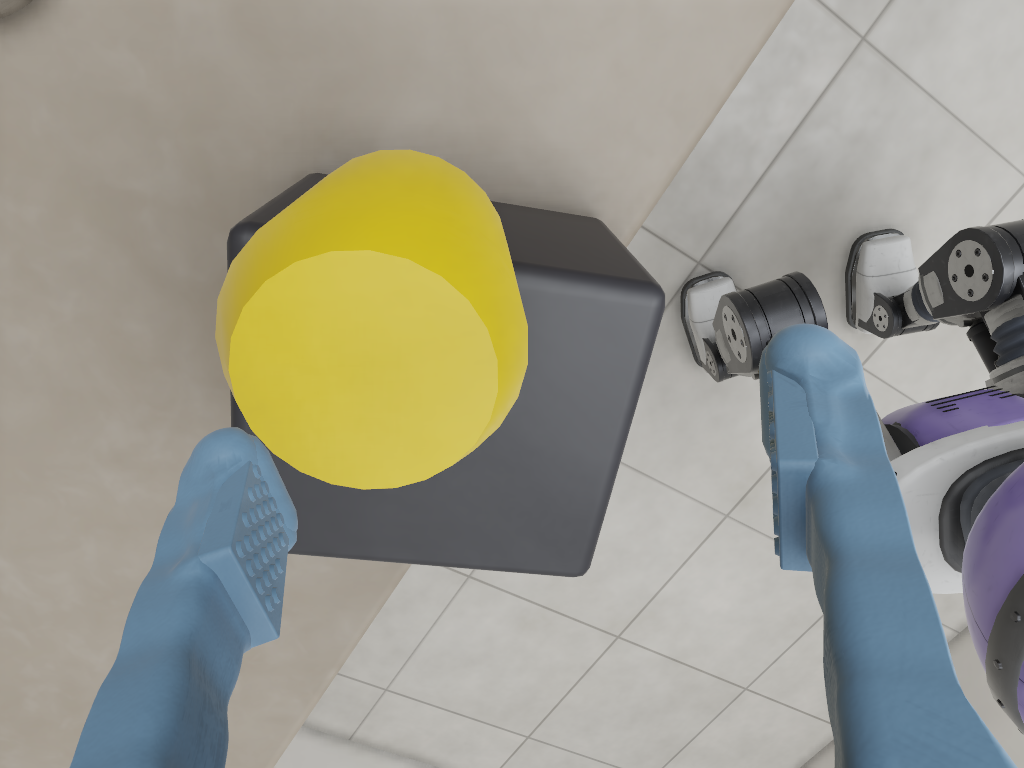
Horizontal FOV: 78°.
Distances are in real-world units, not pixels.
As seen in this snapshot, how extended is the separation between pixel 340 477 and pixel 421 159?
0.127 m

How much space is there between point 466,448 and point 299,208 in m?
0.078

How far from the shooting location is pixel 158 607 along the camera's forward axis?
9.5cm

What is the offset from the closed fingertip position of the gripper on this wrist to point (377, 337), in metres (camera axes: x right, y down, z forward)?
(-0.034, -0.023, 0.027)

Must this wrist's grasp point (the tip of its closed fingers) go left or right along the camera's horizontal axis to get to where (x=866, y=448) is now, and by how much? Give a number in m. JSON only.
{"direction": "right", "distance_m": 0.052}

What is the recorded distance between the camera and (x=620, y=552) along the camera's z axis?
5.076ft

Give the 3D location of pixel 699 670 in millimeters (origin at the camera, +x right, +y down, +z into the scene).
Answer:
(518, 791, 1755)

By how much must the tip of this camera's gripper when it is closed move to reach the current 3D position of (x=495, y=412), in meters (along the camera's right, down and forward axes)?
(-0.004, -0.003, 0.043)

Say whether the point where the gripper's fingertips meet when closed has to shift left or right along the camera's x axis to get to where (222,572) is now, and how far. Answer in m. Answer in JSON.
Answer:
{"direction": "left", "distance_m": 0.047}

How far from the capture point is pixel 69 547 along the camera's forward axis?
52.4 cm

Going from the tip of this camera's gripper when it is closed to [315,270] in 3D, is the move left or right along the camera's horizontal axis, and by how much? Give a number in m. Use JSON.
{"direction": "left", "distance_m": 0.047}

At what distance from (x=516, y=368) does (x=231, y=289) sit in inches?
3.12

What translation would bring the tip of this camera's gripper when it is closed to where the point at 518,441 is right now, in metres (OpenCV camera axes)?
(0.003, 0.018, 0.185)

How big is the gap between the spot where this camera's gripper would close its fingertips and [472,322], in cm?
3.9

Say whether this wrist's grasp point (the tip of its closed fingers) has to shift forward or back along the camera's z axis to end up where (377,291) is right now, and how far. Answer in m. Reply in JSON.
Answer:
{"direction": "forward", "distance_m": 0.022}

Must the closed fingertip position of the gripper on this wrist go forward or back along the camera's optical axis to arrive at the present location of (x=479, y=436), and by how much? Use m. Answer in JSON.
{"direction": "forward", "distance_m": 0.043}

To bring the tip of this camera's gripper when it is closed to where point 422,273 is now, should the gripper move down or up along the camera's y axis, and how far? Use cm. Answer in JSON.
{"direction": "up", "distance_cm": 3.8}

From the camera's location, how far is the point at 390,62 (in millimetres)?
383

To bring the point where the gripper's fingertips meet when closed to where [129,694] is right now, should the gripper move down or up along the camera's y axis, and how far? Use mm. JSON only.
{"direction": "down", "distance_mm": 29}

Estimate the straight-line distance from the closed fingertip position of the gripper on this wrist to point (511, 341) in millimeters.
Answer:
46
